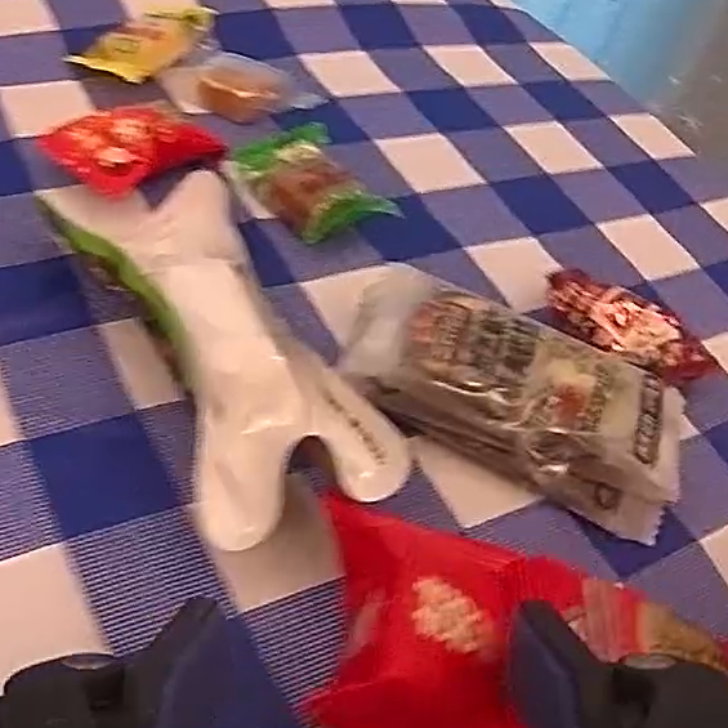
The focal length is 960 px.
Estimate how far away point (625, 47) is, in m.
1.00
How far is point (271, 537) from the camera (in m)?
0.20
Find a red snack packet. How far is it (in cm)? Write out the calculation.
Location: (606, 317)
Edges: (547, 286), (715, 367)
Apparent span = sqrt((715 - 547)**2 + (367 - 286)**2) = 187 px
Real span ~ 5.4 cm
Depth = focal length * real span / apparent span = 960 * 5.4 / 187 = 27.7 cm
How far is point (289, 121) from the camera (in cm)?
30.8
